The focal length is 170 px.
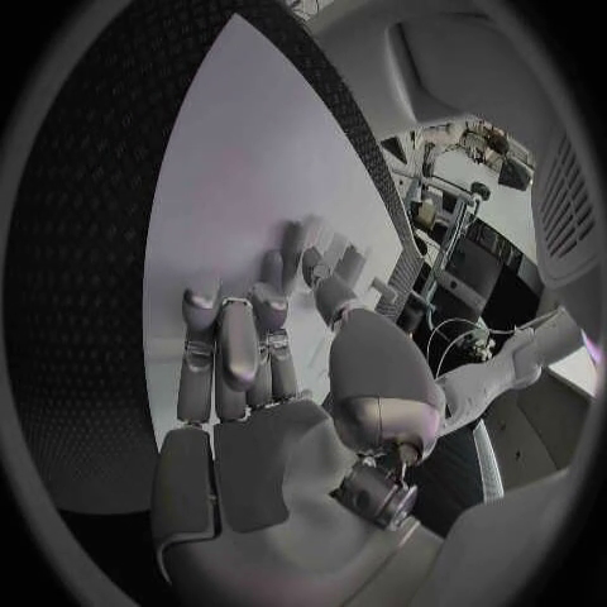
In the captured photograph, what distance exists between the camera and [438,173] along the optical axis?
1614mm

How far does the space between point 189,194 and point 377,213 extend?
20.7cm

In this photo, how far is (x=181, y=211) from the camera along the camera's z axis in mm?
78

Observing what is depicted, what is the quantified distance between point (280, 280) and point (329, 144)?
98mm

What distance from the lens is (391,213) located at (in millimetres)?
229

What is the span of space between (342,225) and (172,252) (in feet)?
0.486

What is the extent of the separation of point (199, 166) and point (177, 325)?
0.086m

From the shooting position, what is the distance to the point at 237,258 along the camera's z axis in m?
0.113

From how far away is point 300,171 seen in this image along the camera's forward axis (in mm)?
111

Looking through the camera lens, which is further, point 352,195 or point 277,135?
point 352,195

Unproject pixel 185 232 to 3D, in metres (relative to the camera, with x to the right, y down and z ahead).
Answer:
(-0.067, -0.034, 0.084)

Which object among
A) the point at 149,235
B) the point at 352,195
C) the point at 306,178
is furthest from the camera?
the point at 352,195

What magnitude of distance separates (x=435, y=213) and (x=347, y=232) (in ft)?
3.912

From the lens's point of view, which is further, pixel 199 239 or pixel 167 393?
pixel 167 393

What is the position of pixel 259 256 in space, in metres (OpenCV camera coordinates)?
(-0.030, -0.028, 0.123)

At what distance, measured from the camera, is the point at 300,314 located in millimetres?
185

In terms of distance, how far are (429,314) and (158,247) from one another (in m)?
1.091

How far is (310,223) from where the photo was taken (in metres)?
0.137

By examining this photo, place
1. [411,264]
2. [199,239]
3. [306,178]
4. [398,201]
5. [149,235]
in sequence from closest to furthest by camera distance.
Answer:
[149,235]
[199,239]
[306,178]
[398,201]
[411,264]

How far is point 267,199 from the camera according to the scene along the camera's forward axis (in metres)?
0.107

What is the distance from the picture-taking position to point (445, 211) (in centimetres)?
90.4

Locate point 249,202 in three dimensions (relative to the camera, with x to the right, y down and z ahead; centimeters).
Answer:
(-3.2, -5.2, 10.1)

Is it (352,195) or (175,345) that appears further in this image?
(352,195)
